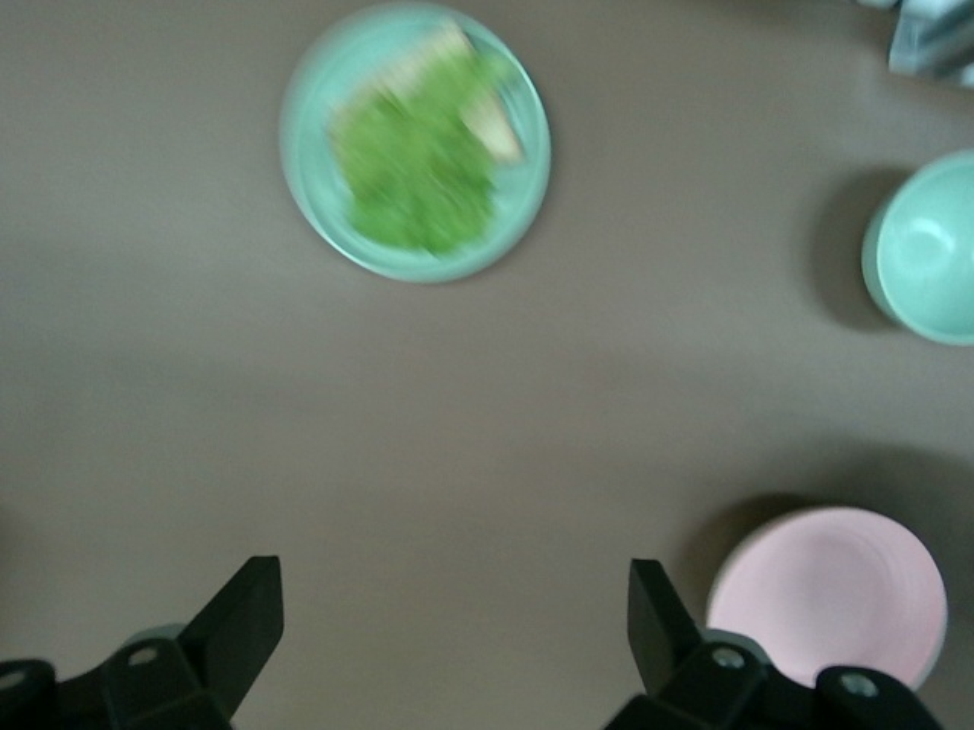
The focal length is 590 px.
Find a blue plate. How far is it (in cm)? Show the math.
Location: (381, 34)
Edges: (316, 43), (516, 242)
Apparent size = √((516 - 316)² + (242 - 43)²) = 282 px
Actual size ≈ 21.5 cm
Depth = focal length × actual size / apparent size = 590 × 21.5 / 282 = 45.0 cm
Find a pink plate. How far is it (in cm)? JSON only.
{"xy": [830, 586], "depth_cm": 46.2}
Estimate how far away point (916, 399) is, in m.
0.47
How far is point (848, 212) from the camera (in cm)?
45.0
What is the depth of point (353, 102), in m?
0.43
